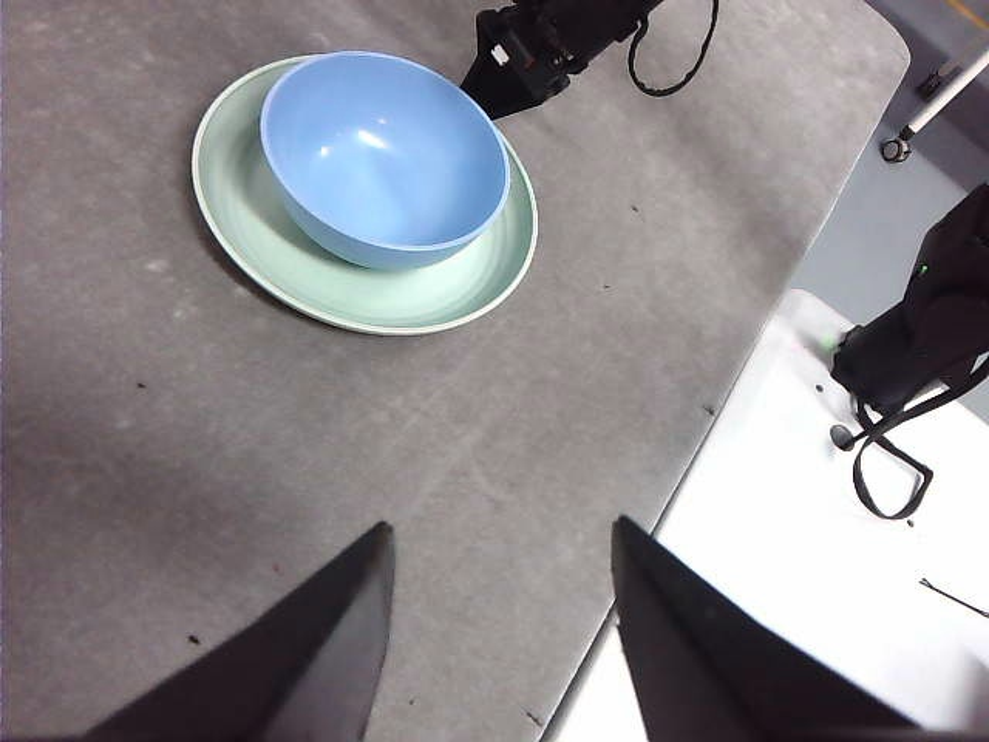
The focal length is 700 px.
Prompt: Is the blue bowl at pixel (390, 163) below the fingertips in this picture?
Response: No

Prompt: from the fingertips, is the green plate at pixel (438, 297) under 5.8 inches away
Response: No

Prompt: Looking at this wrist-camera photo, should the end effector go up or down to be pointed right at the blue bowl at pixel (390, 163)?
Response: Up

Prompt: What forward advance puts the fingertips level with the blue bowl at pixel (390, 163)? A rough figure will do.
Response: Approximately 14 inches

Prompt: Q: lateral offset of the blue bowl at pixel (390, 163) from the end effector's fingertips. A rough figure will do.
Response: Left: 3 inches

